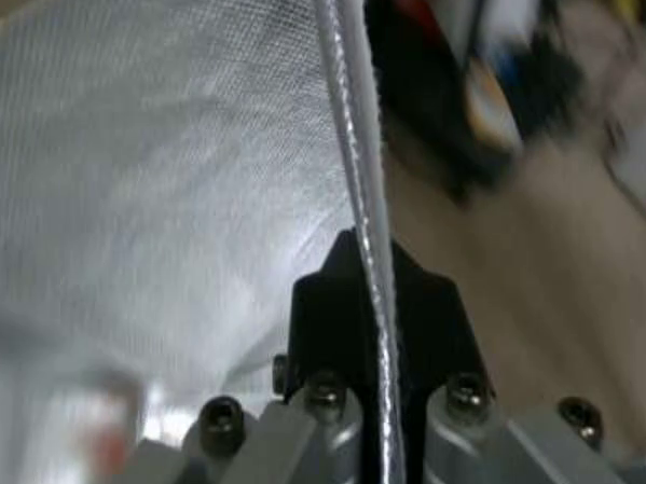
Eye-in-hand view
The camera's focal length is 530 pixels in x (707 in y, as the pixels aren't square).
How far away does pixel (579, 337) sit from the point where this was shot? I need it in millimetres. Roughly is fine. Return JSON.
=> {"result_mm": 789}
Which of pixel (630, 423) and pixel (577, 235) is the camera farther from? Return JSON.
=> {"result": "pixel (577, 235)"}
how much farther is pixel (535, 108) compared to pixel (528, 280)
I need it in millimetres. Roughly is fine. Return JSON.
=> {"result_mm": 182}
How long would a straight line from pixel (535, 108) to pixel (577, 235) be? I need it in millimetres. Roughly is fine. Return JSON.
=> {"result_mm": 200}
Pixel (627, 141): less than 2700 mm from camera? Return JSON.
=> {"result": true}
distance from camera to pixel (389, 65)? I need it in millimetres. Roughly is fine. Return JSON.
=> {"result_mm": 915}
